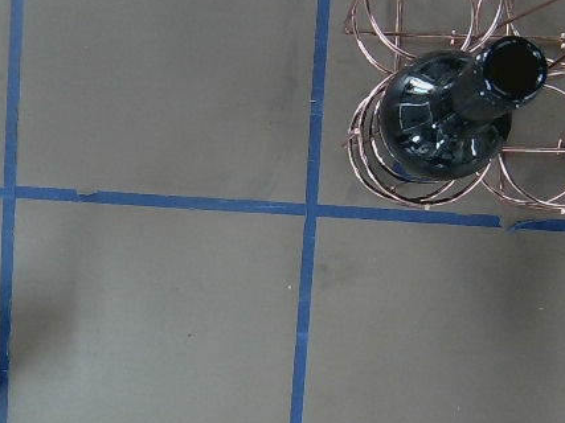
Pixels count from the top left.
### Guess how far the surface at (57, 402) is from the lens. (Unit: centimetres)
It's about 50.7 centimetres away.

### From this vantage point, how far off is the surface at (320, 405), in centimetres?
I'd say 50.5 centimetres.

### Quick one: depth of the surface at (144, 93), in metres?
Estimated at 0.492 metres.

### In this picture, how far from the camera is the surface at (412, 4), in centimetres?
Close to 48.7 centimetres.

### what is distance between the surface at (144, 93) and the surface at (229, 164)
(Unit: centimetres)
Somewhere around 8.8 centimetres.

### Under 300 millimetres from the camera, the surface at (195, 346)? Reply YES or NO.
NO

